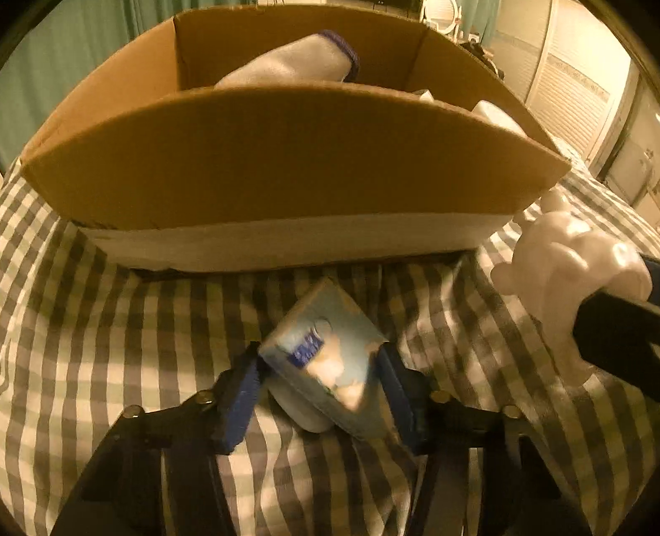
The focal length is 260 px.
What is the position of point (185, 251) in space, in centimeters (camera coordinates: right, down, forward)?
(-6.4, -0.8, 10.2)

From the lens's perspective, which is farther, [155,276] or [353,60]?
[155,276]

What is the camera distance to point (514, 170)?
0.259ft

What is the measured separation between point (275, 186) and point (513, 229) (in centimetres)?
17.9

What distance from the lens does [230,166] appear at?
65 mm

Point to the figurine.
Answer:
(573, 264)

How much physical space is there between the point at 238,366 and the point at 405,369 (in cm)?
6.7

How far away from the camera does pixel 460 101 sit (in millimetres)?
132

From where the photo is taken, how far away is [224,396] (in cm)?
7.5

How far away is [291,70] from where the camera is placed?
93mm

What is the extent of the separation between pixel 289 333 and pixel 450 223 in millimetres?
89

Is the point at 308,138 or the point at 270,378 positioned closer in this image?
the point at 308,138

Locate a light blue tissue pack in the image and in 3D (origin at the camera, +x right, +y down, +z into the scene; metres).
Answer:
(327,360), at (-0.001, 0.038, 0.102)

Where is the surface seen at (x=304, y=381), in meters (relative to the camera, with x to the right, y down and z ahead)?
(-0.010, 0.045, 0.096)

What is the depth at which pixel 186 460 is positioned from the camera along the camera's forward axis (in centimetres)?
4.6

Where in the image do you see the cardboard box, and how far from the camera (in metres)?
(289,164), 0.069 metres

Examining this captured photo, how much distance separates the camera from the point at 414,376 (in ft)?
0.294

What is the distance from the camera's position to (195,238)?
9.4 cm

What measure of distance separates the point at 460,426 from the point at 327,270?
10.4cm

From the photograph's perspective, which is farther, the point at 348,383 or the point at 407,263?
the point at 407,263
